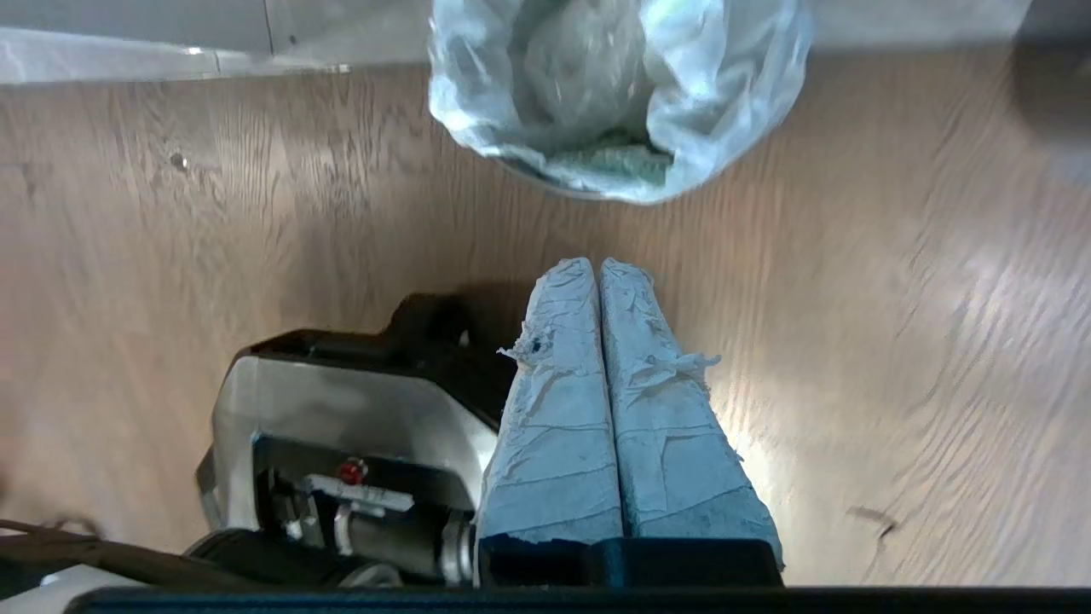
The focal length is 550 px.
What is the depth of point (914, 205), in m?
0.528
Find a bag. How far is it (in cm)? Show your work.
Location: (682, 103)
Endpoints: (429, 102), (793, 102)
Size in the image = 793 - 429 = 364 px
True size ≈ 21.4 cm
Depth = focal length * true size / size in the image = 550 * 21.4 / 364 = 32.3 cm
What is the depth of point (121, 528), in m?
1.323
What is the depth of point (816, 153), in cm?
54.2
